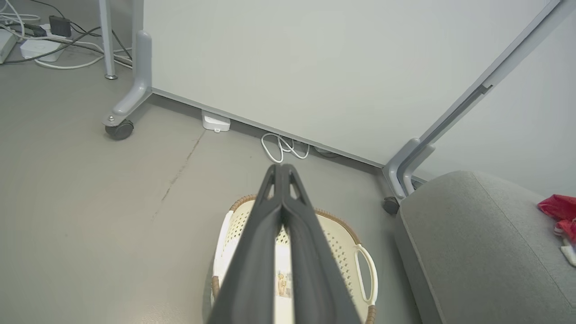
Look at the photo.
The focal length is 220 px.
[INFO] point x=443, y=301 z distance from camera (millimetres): 461
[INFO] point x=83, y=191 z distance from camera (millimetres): 473
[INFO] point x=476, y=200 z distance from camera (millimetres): 486
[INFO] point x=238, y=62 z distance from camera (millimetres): 639
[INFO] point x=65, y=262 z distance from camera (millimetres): 378
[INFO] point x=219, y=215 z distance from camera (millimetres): 560
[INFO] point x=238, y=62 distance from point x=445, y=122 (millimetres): 732
